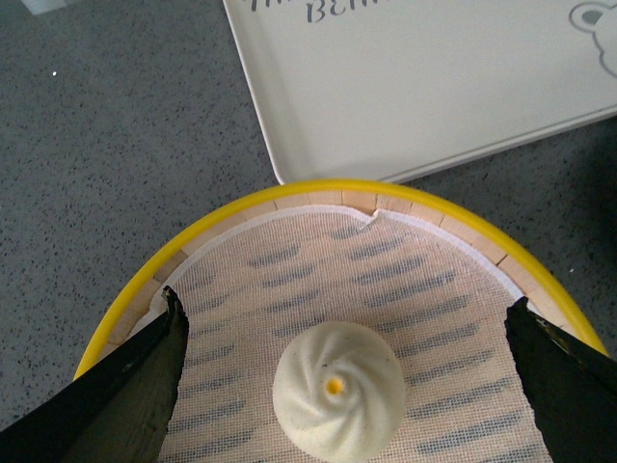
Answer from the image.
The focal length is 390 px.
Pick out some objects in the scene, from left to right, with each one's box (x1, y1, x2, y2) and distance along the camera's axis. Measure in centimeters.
round bamboo steamer: [75, 180, 606, 377], 16.4 cm
white steamer cloth: [159, 205, 550, 463], 19.9 cm
white rectangular tray: [224, 0, 617, 182], 29.7 cm

